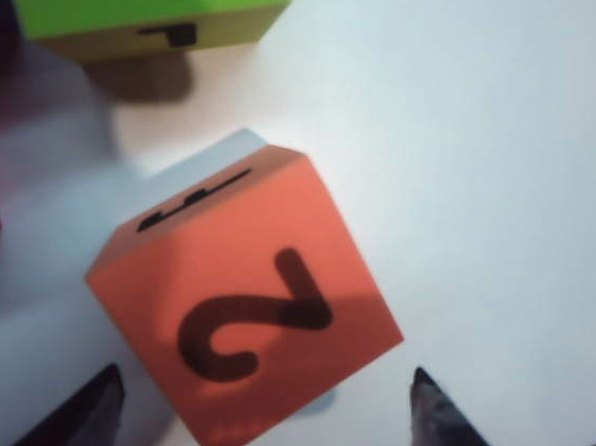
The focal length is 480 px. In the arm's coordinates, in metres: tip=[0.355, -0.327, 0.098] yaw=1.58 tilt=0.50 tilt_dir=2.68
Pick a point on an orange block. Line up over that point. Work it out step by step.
Orange block: pixel (237, 286)
Where the gripper would land: (258, 366)
Gap right in the picture ≈ -0.005 m
Gap up in the picture ≈ 0.018 m
Picture right, in the arm's axes = (cos(yaw), sin(yaw)) = (cos(1.58), sin(1.58)) = (-0.009, 1.000)
Picture up, in the arm's axes = (-sin(yaw), cos(yaw)) = (-1.000, -0.009)
Move = gap right * picture right + gap up * picture up = -0.005 * (-0.009, 1.000) + 0.018 * (-1.000, -0.009) = (-0.018, -0.005) m
New position = tip + move = (0.355, -0.327) + (-0.018, -0.005) = (0.337, -0.332) m
Distance to move = sqrt((-0.018)^2 + (-0.005)^2) = 0.019 m
Lined up before the move (within 0.02 m)? 0.019 < 0.02, so yes
